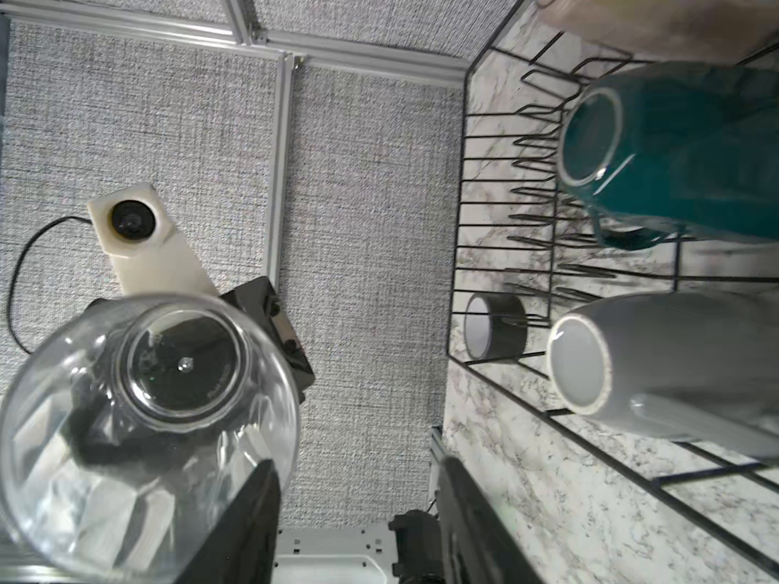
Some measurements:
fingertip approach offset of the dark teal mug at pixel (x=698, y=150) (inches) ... 4.6
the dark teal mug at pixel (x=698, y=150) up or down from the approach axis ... up
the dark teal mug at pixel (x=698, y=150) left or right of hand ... right
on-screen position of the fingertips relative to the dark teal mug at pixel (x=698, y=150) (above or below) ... below
